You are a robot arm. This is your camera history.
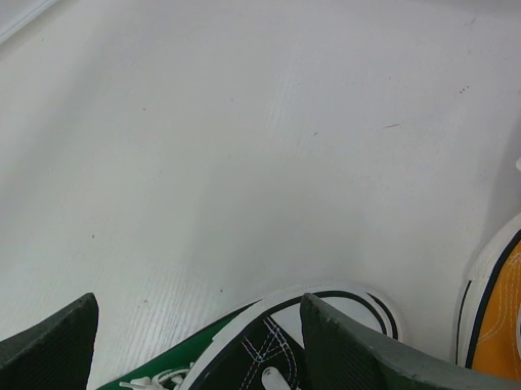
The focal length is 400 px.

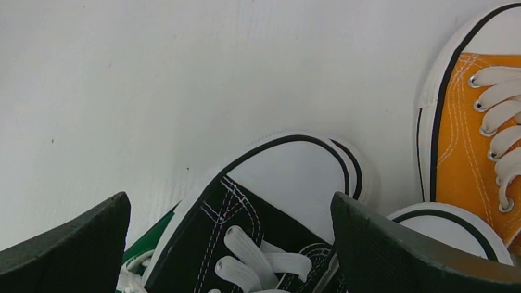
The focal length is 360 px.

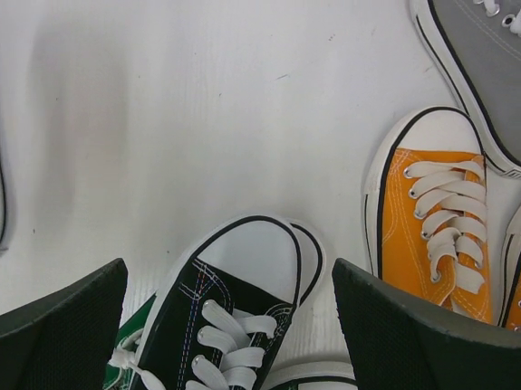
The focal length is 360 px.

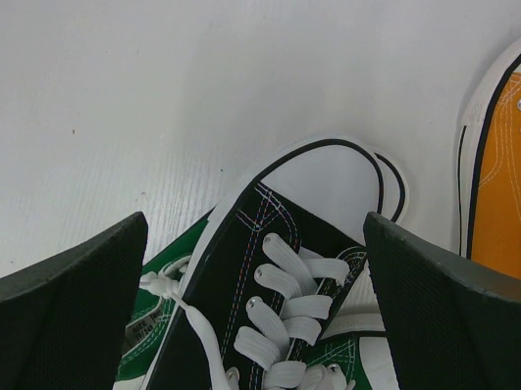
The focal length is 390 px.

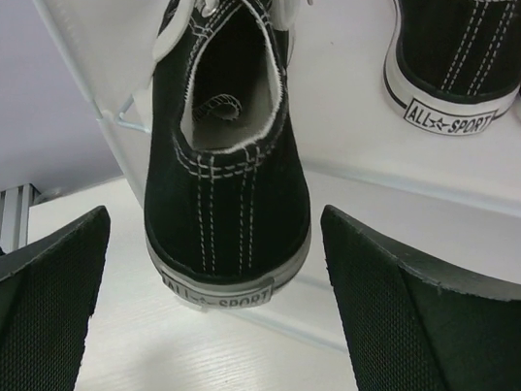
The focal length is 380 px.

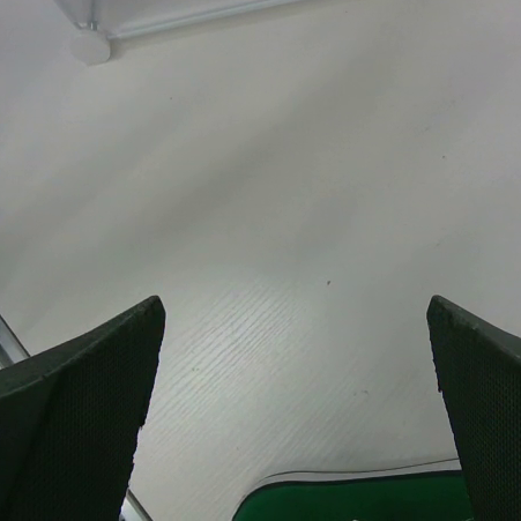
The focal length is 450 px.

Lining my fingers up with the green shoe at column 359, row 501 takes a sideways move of 0.038 m right.
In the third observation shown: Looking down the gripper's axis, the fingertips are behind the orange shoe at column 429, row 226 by 0.079 m.
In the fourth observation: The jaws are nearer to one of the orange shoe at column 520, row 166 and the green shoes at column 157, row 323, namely the green shoes.
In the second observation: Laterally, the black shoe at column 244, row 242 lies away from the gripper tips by 0.008 m right.
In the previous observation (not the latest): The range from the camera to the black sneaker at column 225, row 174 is 0.093 m.
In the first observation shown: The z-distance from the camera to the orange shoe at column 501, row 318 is 0.252 m.
